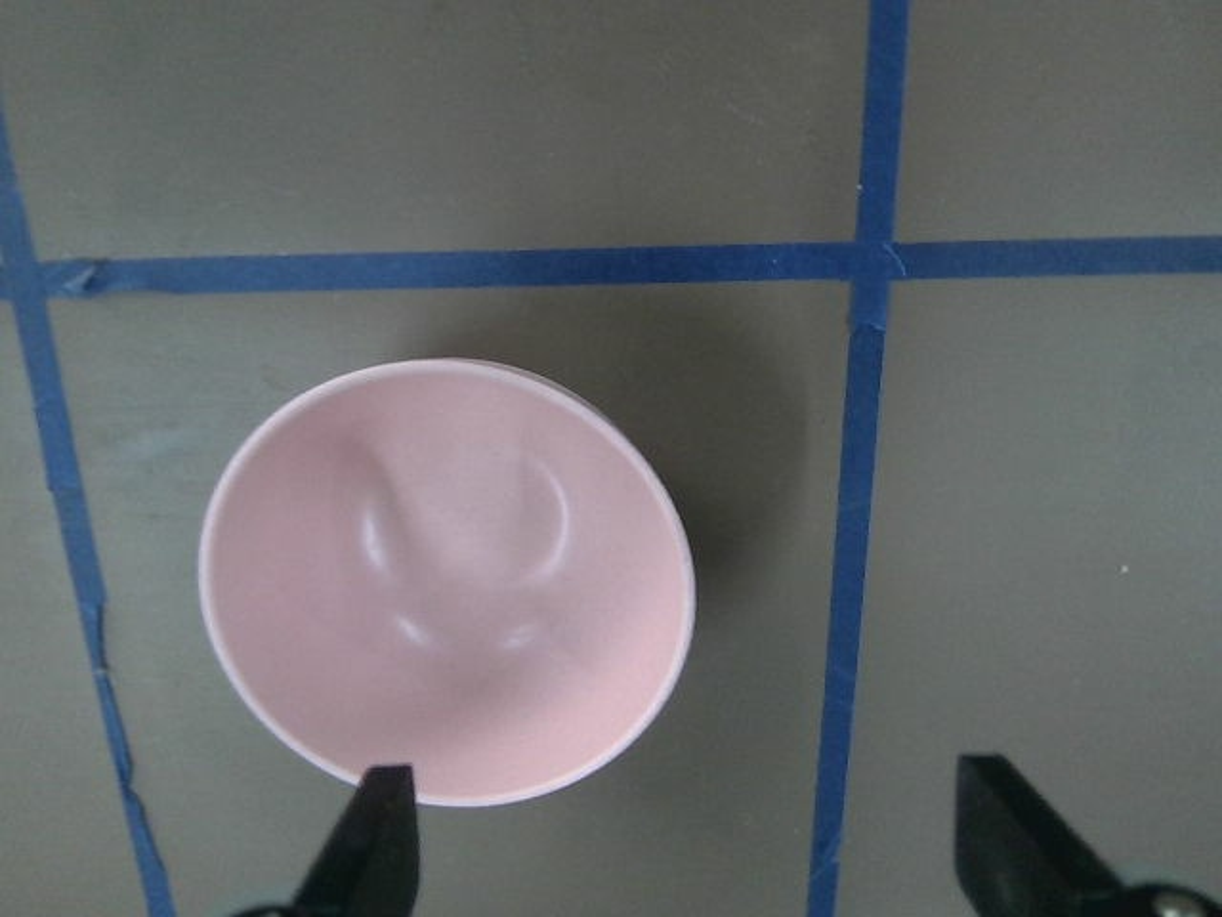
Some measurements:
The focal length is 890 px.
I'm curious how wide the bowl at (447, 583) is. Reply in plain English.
0.119 m or so.

